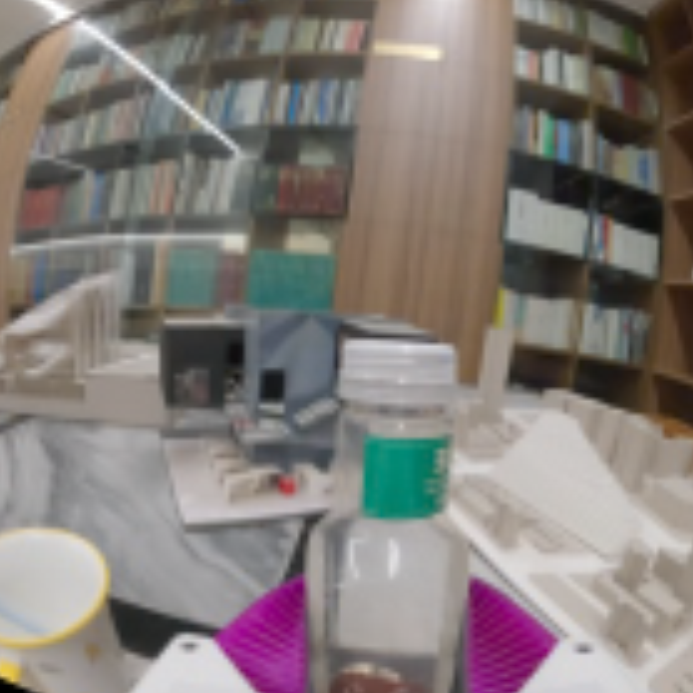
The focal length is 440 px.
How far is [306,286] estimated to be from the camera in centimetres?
208.9

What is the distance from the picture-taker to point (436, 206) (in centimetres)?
199.2

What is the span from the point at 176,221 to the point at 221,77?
906 mm

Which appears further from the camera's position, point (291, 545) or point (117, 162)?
point (117, 162)

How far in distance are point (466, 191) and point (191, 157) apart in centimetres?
142.3

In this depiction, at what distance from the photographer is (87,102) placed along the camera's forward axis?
2089 millimetres

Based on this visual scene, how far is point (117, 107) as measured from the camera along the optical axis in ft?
6.83

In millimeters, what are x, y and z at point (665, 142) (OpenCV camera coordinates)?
(1739, -1261, 1753)

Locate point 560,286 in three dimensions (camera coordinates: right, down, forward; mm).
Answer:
(1190, -370, 2237)

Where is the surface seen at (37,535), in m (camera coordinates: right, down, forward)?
(-0.189, 0.102, 0.190)

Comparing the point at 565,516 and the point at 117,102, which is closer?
the point at 565,516

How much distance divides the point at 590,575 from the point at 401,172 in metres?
1.97

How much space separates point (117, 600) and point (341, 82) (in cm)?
232.9

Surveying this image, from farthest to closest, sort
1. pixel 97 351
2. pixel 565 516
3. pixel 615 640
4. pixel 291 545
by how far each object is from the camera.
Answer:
1. pixel 97 351
2. pixel 565 516
3. pixel 291 545
4. pixel 615 640

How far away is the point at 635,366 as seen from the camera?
6.542 feet

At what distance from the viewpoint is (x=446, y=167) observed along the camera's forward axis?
6.452 ft

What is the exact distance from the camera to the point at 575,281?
6.788ft

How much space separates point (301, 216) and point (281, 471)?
177.2cm

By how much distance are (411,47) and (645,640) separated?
2511 mm

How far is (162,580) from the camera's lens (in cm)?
29.6

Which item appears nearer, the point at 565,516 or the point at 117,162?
the point at 565,516

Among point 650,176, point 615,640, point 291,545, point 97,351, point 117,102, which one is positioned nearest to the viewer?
point 615,640

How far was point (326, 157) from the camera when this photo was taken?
2.05 meters
